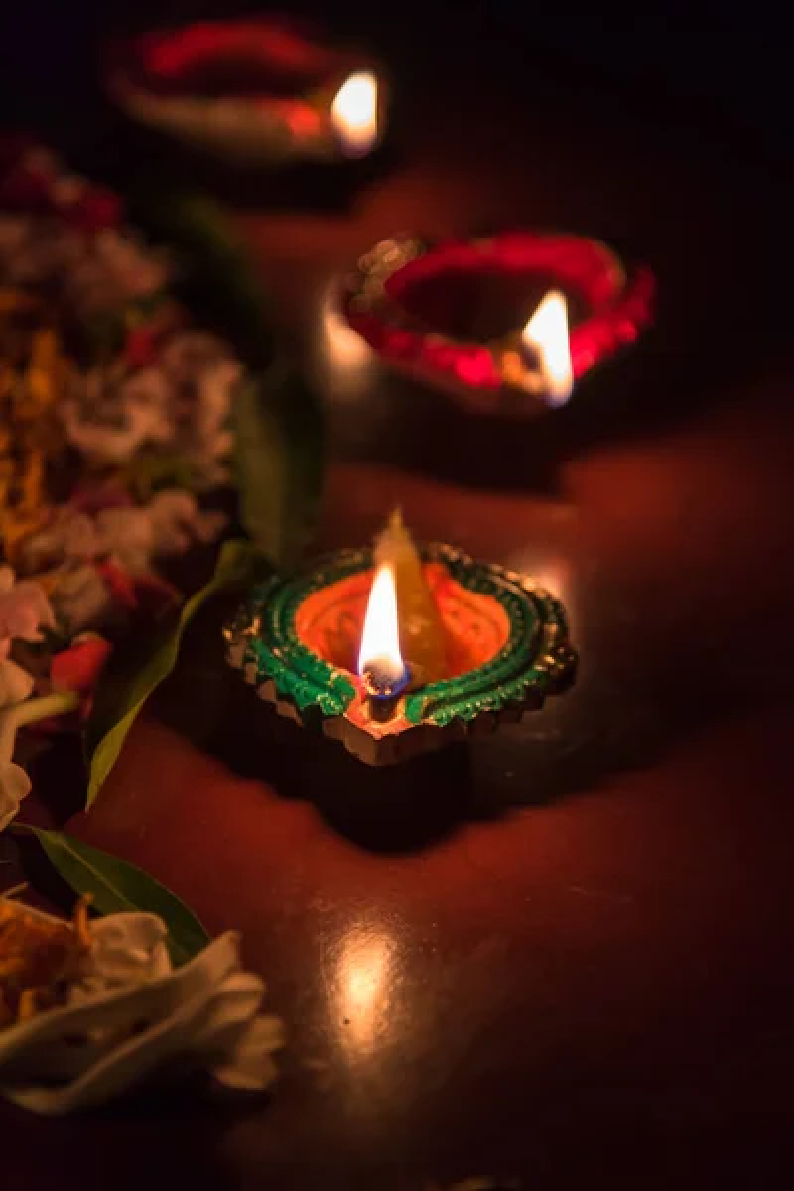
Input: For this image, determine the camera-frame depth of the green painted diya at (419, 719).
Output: 16.8 inches
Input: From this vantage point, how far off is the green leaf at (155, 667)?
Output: 17.6 inches
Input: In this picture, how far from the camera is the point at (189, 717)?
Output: 18.1 inches
